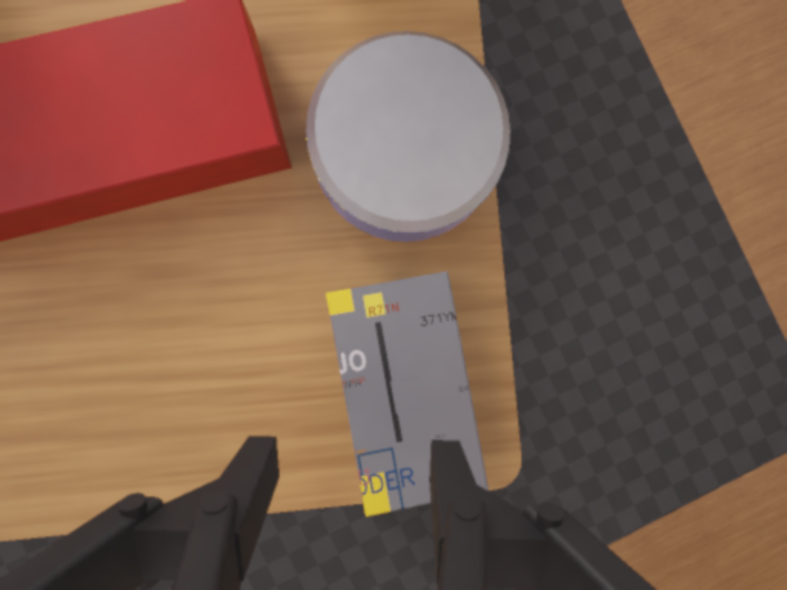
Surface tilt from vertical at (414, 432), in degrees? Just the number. 90
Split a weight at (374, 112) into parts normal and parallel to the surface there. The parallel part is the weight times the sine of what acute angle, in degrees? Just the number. 0
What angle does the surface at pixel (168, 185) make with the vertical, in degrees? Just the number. 0
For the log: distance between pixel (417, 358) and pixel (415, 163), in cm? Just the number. 8
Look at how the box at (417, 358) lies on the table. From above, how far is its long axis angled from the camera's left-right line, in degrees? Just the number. 80
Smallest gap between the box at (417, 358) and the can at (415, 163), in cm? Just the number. 2
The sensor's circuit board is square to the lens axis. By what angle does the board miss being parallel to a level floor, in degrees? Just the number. 3
